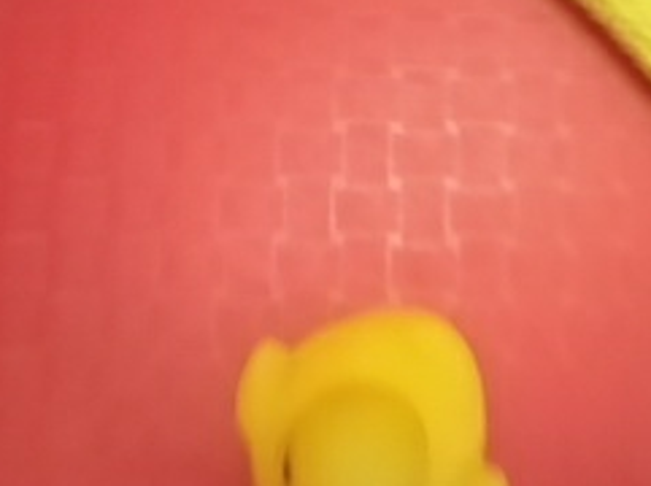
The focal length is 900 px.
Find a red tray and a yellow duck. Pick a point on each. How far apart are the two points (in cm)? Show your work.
Red tray: pixel (131, 74), depth ≈ 12.8 cm
Yellow duck: pixel (366, 419), depth ≈ 10.5 cm
Difference in the image plane ≈ 5.8 cm
Depth difference = 12.8 - 10.5 = 2.3 cm
Straight-line distance = sqrt(difference in the image plane^2 + depth difference^2) = sqrt(5.8^2 + 2.3^2) = 6.2 cm
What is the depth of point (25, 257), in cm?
12.4
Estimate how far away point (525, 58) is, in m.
0.131
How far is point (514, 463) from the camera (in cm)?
12.5
